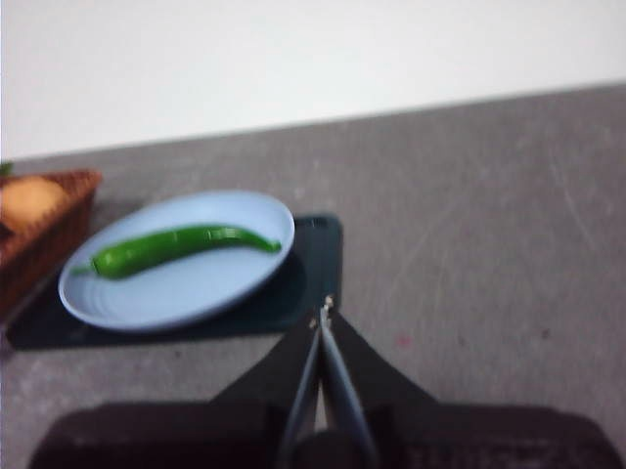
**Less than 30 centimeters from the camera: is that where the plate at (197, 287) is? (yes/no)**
no

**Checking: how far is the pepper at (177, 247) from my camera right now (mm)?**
400 millimeters

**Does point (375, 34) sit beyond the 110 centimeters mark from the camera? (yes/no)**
no

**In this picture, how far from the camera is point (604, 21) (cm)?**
65 centimeters

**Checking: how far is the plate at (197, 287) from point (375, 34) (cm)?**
50 centimeters

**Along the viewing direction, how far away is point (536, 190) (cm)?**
44 centimeters

